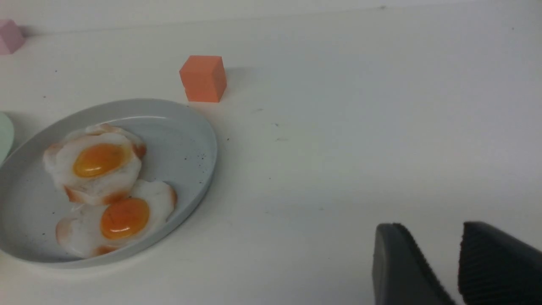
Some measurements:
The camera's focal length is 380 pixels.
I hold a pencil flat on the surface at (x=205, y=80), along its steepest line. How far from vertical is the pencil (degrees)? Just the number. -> 0
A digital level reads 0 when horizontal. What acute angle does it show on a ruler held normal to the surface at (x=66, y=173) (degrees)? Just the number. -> 79
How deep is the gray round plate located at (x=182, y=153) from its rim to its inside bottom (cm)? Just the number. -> 1.7
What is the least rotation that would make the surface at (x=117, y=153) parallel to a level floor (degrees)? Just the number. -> 21
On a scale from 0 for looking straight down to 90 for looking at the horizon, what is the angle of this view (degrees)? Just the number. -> 47
